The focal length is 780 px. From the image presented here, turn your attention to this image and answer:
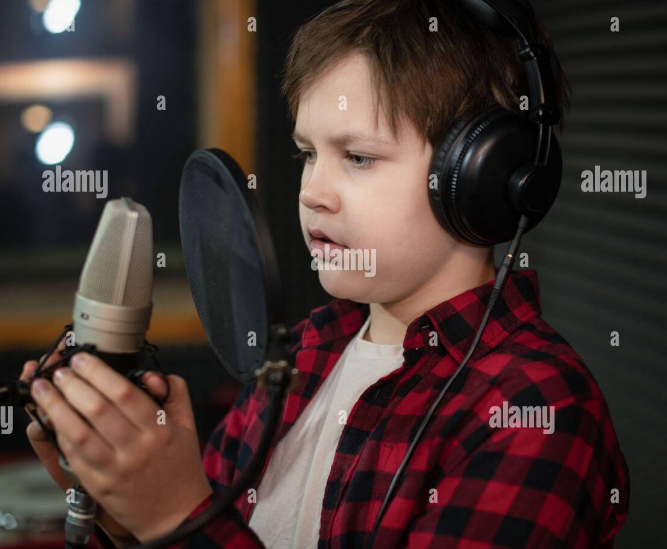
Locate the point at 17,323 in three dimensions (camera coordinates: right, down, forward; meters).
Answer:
(-0.98, 0.15, 2.42)

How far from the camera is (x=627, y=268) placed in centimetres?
186

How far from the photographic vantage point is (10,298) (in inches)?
98.2

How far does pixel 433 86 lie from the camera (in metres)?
0.88

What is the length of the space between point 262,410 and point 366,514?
0.24 m

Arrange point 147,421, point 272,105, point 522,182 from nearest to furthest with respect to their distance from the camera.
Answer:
point 147,421, point 522,182, point 272,105

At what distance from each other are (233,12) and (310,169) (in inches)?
67.6

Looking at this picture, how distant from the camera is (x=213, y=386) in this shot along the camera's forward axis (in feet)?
8.39

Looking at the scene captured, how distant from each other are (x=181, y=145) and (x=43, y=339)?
767 mm

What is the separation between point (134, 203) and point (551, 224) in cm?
163

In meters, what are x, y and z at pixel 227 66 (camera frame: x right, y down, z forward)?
(-0.34, -0.66, 2.49)

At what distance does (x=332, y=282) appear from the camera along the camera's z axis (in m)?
0.88

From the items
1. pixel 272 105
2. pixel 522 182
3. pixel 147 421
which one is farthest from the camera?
pixel 272 105

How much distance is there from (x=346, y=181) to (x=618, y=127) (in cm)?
124

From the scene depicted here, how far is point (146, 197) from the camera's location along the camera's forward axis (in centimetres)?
256

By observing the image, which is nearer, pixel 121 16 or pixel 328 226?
pixel 328 226

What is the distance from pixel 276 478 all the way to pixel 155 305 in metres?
1.75

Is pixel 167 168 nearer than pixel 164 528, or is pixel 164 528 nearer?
pixel 164 528

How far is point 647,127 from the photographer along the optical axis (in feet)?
5.80

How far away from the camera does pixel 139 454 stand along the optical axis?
2.22 feet

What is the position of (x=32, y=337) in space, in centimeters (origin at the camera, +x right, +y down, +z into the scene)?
(-93, 19, 242)

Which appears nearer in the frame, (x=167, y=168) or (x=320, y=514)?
(x=320, y=514)

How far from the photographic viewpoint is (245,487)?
0.66m
